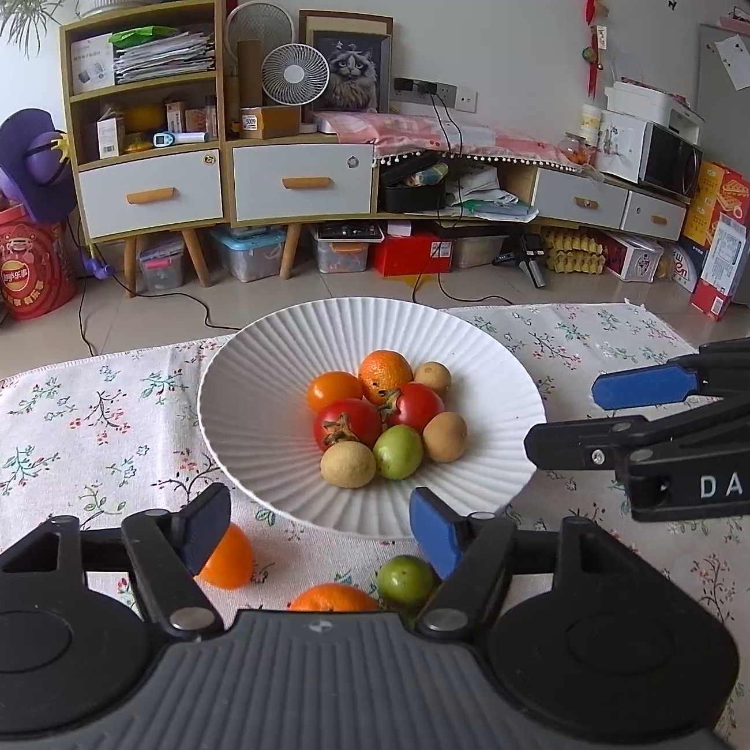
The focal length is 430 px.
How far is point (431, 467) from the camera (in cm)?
23.3
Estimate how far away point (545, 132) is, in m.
1.19
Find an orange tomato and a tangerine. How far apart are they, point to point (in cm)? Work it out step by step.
Orange tomato: pixel (331, 386), depth ≈ 26.1 cm
Tangerine: pixel (385, 371), depth ≈ 26.6 cm
Difference in the image plane ≈ 3.5 cm
Depth difference = 26.6 - 26.1 = 0.5 cm
Straight-line distance = sqrt(difference in the image plane^2 + depth difference^2) = sqrt(3.5^2 + 0.5^2) = 3.5 cm
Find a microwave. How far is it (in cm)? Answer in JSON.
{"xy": [638, 152], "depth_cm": 101.7}
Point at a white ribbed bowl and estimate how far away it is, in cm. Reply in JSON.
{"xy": [257, 420], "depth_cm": 24.9}
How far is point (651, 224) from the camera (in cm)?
121.6
